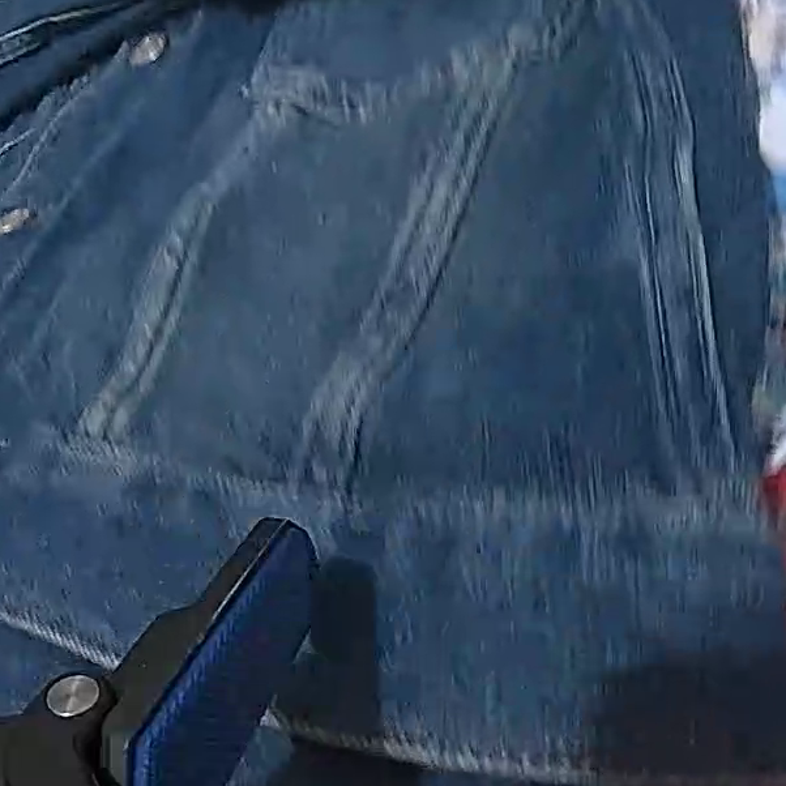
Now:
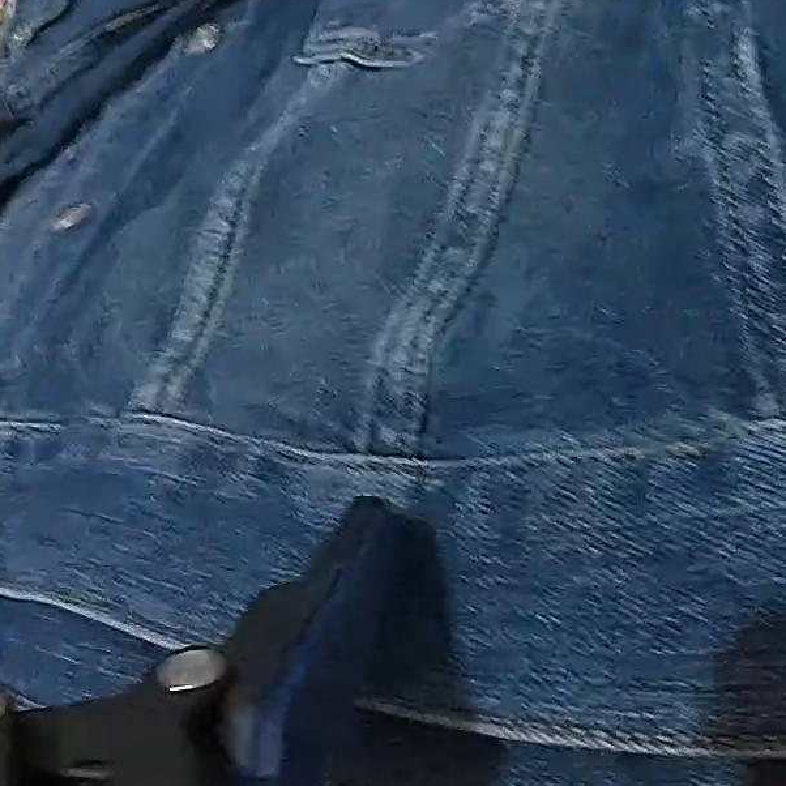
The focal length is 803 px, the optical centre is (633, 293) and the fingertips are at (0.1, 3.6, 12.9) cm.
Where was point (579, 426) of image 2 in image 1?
[505, 487]
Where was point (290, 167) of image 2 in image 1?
[239, 212]
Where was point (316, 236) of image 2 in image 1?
[261, 283]
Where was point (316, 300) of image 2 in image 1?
[259, 346]
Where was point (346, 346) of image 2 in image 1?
[287, 392]
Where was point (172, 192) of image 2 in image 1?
[118, 215]
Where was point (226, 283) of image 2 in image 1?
[172, 320]
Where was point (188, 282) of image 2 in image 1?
[136, 314]
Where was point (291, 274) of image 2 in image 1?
[236, 318]
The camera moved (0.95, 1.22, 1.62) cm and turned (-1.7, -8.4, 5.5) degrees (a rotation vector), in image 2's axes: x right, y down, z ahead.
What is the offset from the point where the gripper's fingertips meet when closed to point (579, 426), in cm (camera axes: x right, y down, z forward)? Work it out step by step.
Match in image 1: (505, 487)
Lens distortion: small
Without the rotation = (505, 487) rotated by (1.7, 8.4, -5.5) degrees = (642, 466)
Shift in x = 642 - 579 = 63 px
Pixels from centre = 642 - 633 = 9 px
Depth = (focal length * move right - pixels from centre * move ahead) / shift = (803 * 0.95 - 9 * 1.62) / 63 = (762.85 - 14.58) / 63 = 748.27 / 63 = 11.9 cm
Right of the camera = (x - centre x) * depth / focal length = (579 - 633) * 11.9 / 803 = -0.8 cm
Down from the camera = (y - centre y) * depth / focal length = (426 - 293) * 11.9 / 803 = 2.0 cm
From the fingertips = (right, down, depth) - fingertips = (-0.8, 2.0, 11.9) - (0.1, 3.6, 12.9) = (-0.9, -1.6, -1.0) cm
Would closing now pinch that exact spot? no
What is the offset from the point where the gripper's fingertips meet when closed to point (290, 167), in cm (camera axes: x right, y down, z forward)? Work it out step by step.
Match in image 1: (239, 212)
Lens distortion: too large to triangulate
Depth by eye ~ 19.6 cm
Right of the camera ~ -9.0 cm
Down from the camera ~ -3.3 cm
From the fingertips = (right, down, depth) - fingertips = (-9.0, -3.3, 19.6) - (0.1, 3.6, 12.9) = (-9.1, -6.9, 6.7) cm
Would closing now pinch that exact spot? no
